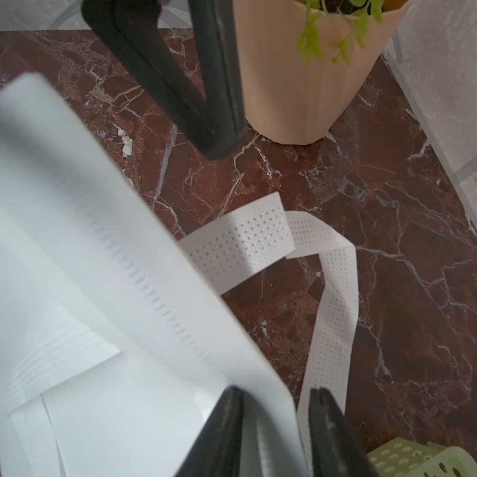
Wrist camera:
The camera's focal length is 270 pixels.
What 3D move, in the hand's own frame, puts the fingertips on the green perforated basket seen at column 408, row 462? A rough figure will do.

right 11 cm, down 17 cm, forward 7 cm

